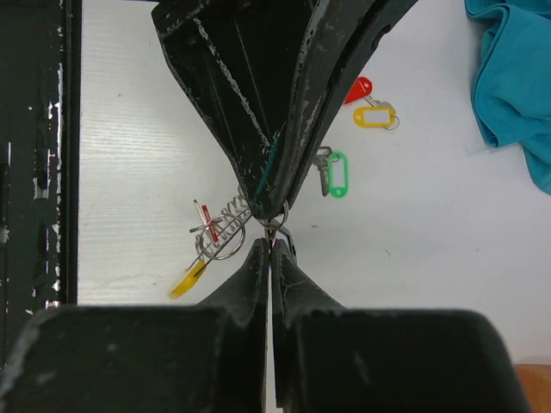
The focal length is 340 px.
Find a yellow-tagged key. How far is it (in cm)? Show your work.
Location: (192, 274)
Opposite edges: (173, 298), (203, 260)
Span in pixels = √((203 − 173)² + (298 − 260)²) = 48 px
Real span ≈ 4.4 cm
Distance from the camera = focal length × real span / span in pixels = 340 × 4.4 / 48 = 31.2 cm
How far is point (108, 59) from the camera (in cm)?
30.9
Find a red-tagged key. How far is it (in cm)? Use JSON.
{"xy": [362, 88], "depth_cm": 36.3}
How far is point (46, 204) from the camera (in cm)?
28.9
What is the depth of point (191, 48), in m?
0.116
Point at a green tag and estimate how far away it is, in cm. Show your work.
Location: (337, 168)
Opposite edges: (338, 151), (338, 197)
Span in pixels = 197 − 151 = 46 px
Real span ≈ 4.9 cm
Distance from the camera = focal length × real span / span in pixels = 340 × 4.9 / 46 = 36.2 cm
